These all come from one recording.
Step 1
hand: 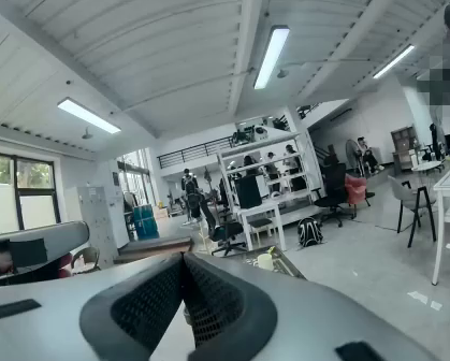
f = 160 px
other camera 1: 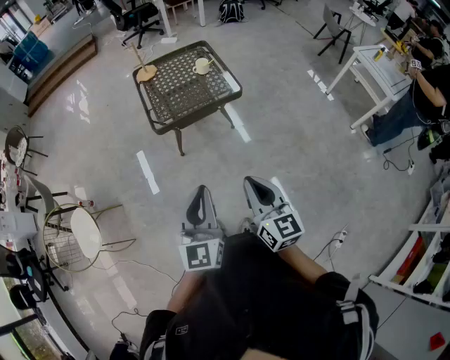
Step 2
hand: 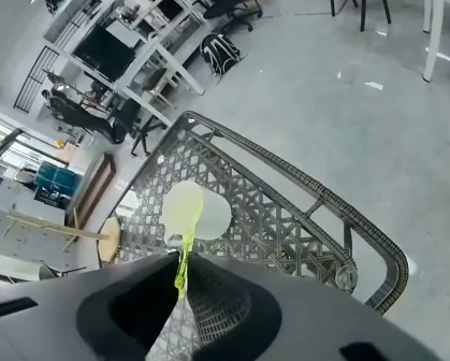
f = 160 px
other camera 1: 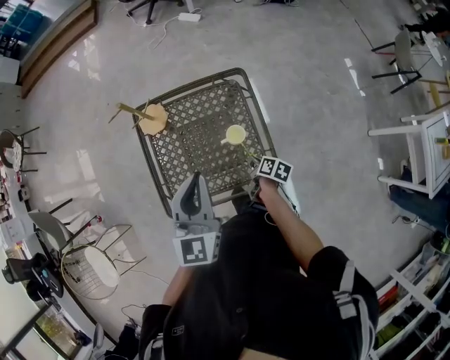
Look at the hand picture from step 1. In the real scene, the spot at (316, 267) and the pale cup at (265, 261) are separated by one hundred thirty-four centimetres, point to point.
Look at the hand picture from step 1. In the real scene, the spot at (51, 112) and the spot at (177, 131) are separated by two hundred seventy centimetres, point to point.
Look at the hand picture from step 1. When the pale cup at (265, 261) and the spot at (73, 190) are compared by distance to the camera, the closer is the pale cup at (265, 261).
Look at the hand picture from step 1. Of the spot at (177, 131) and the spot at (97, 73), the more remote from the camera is the spot at (177, 131).
